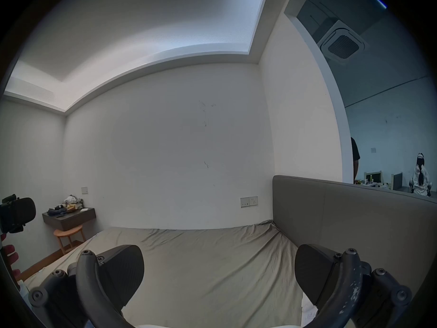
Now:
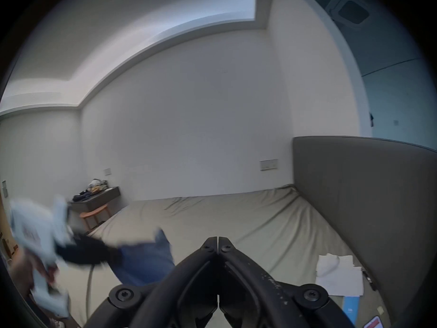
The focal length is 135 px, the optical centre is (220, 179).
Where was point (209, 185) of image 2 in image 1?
[188, 219]
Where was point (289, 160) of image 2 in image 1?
[269, 197]
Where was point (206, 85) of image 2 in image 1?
[193, 116]
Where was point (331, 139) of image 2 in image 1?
[315, 183]
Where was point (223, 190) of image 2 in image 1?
[202, 225]
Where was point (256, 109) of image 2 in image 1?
[241, 146]
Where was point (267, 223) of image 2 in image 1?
[249, 263]
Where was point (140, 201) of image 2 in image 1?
[115, 227]
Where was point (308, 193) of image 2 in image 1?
[288, 231]
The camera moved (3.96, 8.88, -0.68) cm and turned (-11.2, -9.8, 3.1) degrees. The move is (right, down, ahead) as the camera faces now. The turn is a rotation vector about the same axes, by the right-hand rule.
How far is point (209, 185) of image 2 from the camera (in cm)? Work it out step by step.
In image 1: (188, 219)
Lens distortion: small
Without the rotation = (188, 219) rotated by (11.2, 9.8, -3.1) degrees = (214, 192)
Shift in y = 192 − 185 = 7 px, too small to triangulate
Estimated depth ≈ 141.9 cm
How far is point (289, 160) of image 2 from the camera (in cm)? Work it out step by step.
In image 1: (269, 197)
Lens distortion: too large to triangulate
Estimated depth ≈ 122.3 cm
